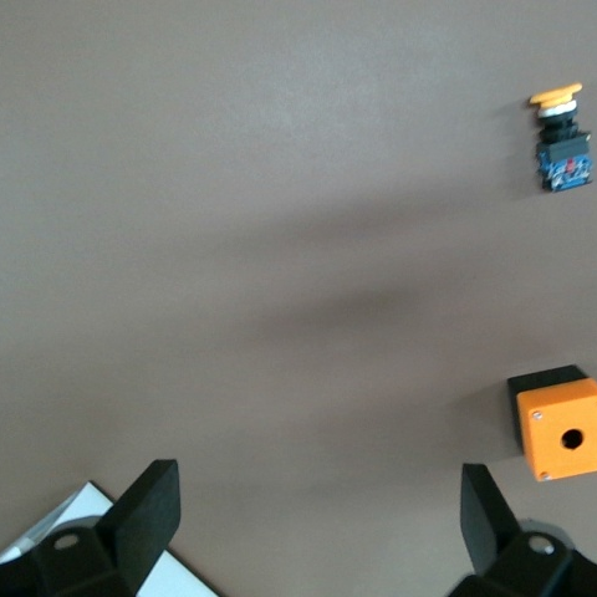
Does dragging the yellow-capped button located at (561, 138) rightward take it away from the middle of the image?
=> yes
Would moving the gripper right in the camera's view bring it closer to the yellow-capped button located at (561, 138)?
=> yes
